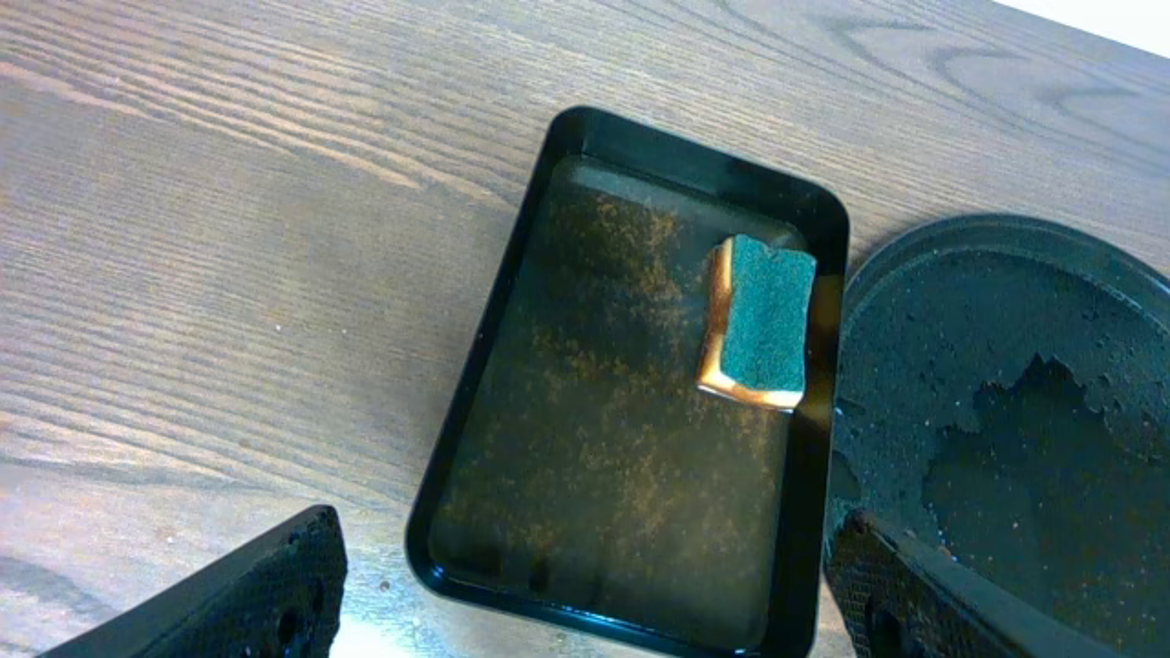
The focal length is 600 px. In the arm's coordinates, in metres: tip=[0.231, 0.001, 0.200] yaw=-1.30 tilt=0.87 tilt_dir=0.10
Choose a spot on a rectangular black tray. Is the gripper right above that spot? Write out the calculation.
Rectangular black tray: at (618, 514)
Spot straight below the gripper: (500, 563)
Error right in the picture ≈ 0.058 m
Error up in the picture ≈ 0.024 m
Picture right, in the arm's axes = (cos(yaw), sin(yaw)) = (cos(-1.30), sin(-1.30)) = (0.267, -0.964)
Picture up, in the arm's axes = (-sin(yaw), cos(yaw)) = (0.964, 0.267)
Move = error right * picture right + error up * picture up = 0.058 * (0.267, -0.964) + 0.024 * (0.964, 0.267) = (0.039, -0.050) m
Goal = tip + move = (0.231, 0.001) + (0.039, -0.050) = (0.270, -0.049) m
Distance to move = sqrt(0.039^2 + (-0.050)^2) = 0.063 m
Lined up (within 0.02 m)? 0.063 >= 0.02, so no
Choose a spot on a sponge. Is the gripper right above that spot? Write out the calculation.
Sponge: at (761, 275)
Spot straight below the gripper: (500, 563)
Error right in the picture ≈ 0.135 m
Error up in the picture ≈ 0.153 m
Picture right, in the arm's axes = (cos(yaw), sin(yaw)) = (cos(-1.30), sin(-1.30)) = (0.267, -0.964)
Picture up, in the arm's axes = (-sin(yaw), cos(yaw)) = (0.964, 0.267)
Move = error right * picture right + error up * picture up = 0.135 * (0.267, -0.964) + 0.153 * (0.964, 0.267) = (0.184, -0.089) m
Goal = tip + move = (0.231, 0.001) + (0.184, -0.089) = (0.415, -0.088) m
Distance to move = sqrt(0.184^2 + (-0.089)^2) = 0.204 m
Lined up (within 0.02 m)? 0.204 >= 0.02, so no
